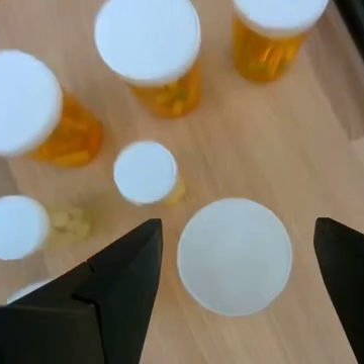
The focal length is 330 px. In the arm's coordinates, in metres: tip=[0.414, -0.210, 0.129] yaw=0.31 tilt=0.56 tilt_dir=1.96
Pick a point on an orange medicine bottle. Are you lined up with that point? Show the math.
Orange medicine bottle: at (234, 256)
Spot straight below the gripper: (247, 238)
Gap right in the image ≈ -0.005 m
Gap up in the image ≈ -0.008 m
Image right, in the arm's axes = (cos(yaw), sin(yaw)) = (cos(0.31), sin(0.31)) = (0.952, 0.305)
Image up, in the arm's axes = (-sin(yaw), cos(yaw)) = (-0.305, 0.952)
Move = gap right × image right + gap up × image up = -0.005 × (0.952, 0.305) + (-0.008) × (-0.305, 0.952) = (-0.002, -0.009) m
Target = tip + move = (0.414, -0.210) + (-0.002, -0.009) = (0.412, -0.219) m
Length of the move = √((-0.002)² + (-0.009)²) = 0.009 m
Lined up (within 0.02 m)? 0.009 < 0.02, so yes
